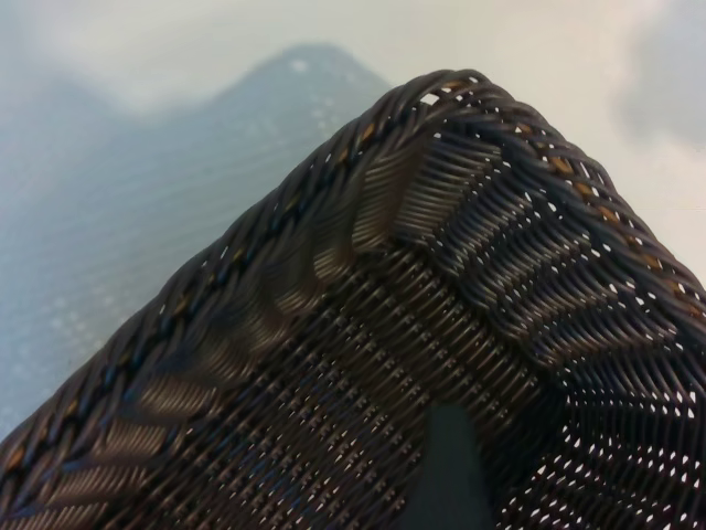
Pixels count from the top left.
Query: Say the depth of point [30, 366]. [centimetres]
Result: 26.6 centimetres
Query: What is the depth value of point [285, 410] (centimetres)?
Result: 28.0 centimetres
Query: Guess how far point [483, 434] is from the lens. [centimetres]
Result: 29.9 centimetres
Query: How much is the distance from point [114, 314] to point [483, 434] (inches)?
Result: 7.7 inches
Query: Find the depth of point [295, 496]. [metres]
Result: 0.280 metres
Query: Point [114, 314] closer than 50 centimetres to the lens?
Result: yes
